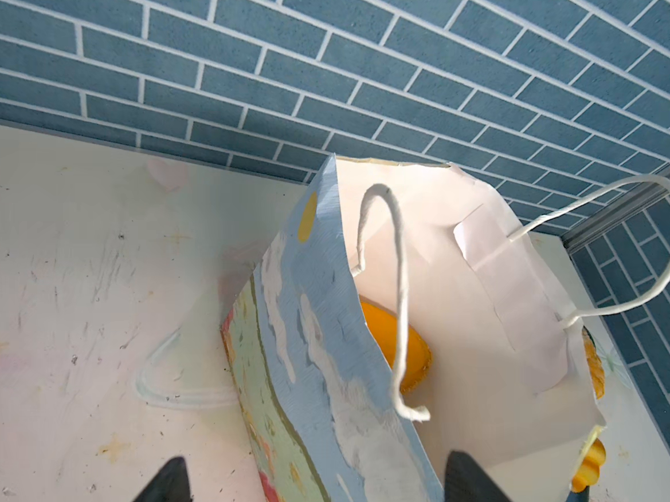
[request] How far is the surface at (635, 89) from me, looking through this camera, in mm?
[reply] Looks like 571 mm.
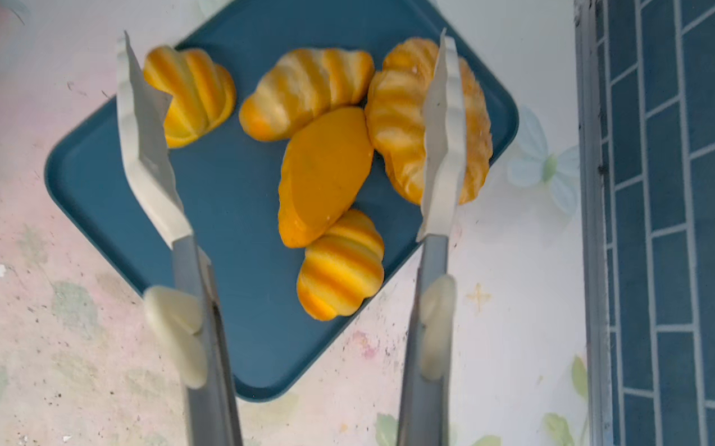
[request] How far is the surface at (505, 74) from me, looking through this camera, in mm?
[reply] Looks like 450 mm.
